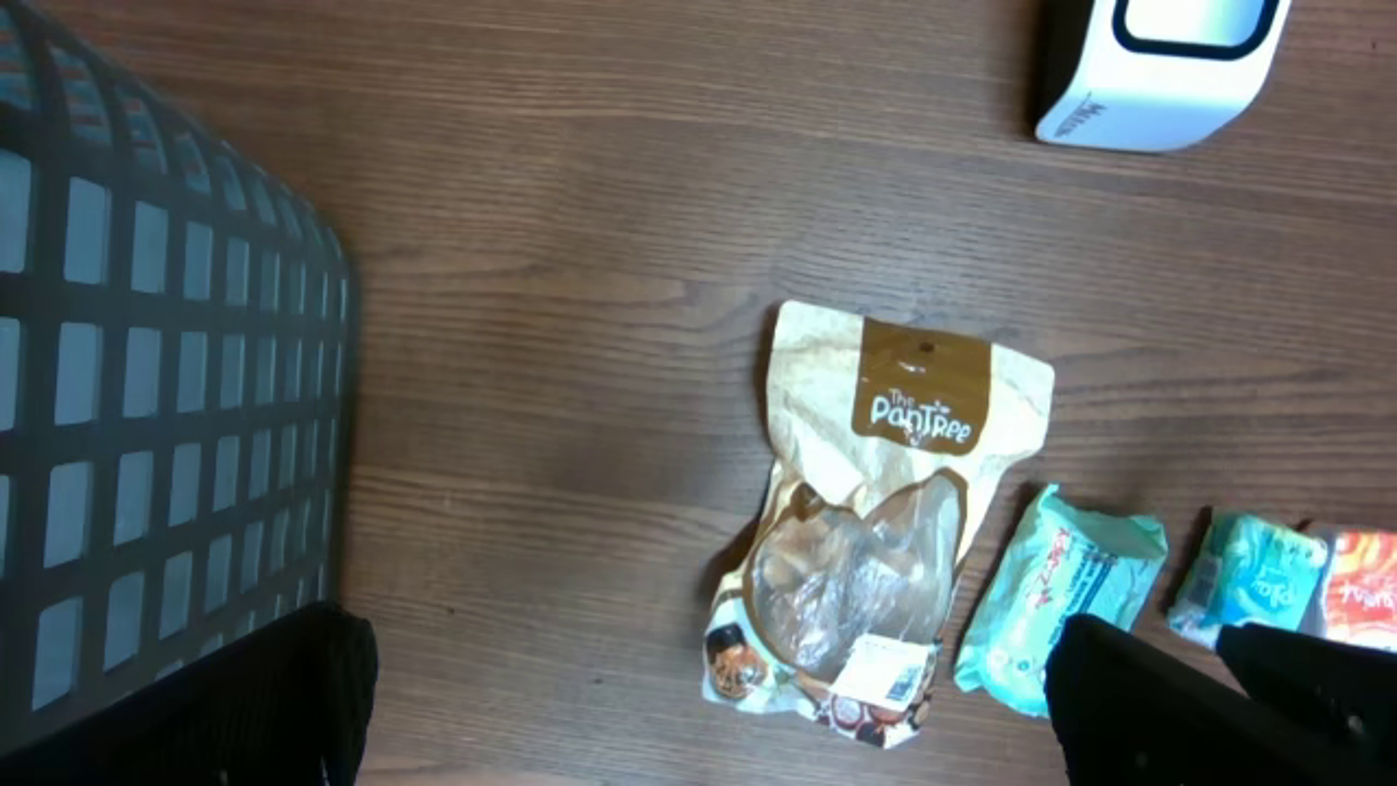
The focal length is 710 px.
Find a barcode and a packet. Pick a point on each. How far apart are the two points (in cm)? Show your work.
Barcode: pixel (904, 686), depth ≈ 37.2 cm
Packet: pixel (904, 407), depth ≈ 34.8 cm
Difference across the image ≈ 14.8 cm
Depth difference = 37.2 - 34.8 = 2.4 cm
Total distance = √(difference across the image² + depth difference²) = √(14.8² + 2.4²) = 15.0 cm
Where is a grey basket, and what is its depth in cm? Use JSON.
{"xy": [177, 276], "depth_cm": 21.5}
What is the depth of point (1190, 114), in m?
0.346
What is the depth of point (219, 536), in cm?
25.2
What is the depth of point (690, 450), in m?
0.395
